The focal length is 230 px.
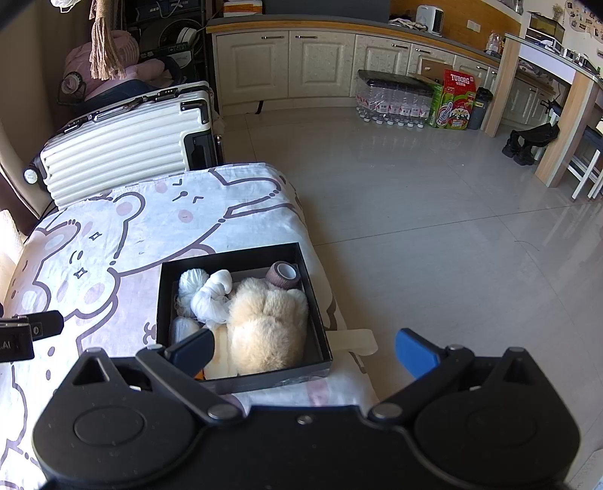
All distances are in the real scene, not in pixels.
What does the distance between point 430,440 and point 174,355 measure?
0.102 metres

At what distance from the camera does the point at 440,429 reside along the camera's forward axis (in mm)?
45

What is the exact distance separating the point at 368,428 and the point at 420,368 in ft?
0.195

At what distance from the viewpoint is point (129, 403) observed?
0.049 metres

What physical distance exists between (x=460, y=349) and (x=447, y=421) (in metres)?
0.046

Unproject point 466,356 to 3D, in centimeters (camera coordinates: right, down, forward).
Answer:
(6.9, 4.4, 7.8)

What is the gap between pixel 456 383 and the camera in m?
0.068

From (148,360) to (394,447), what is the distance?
0.301 feet

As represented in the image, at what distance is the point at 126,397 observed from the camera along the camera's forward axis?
51mm

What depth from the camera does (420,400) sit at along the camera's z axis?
5.8 cm

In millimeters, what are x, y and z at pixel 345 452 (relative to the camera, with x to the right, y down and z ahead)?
(10, 49, 43)

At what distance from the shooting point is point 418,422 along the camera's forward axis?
5.0 cm

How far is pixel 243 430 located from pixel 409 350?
90mm

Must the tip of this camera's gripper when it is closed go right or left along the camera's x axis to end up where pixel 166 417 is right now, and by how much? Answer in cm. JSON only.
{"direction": "left", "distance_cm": 4.0}

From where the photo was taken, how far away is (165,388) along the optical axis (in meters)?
0.063

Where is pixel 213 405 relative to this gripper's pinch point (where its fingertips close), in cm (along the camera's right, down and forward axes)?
(-2.8, 0.9, -7.2)

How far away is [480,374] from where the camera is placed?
73 millimetres

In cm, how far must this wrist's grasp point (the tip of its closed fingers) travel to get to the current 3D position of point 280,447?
8.5

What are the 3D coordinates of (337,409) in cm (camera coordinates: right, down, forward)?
(1.0, 4.6, 6.0)

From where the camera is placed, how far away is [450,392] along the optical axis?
0.217 ft

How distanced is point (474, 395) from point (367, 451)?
4.3 centimetres
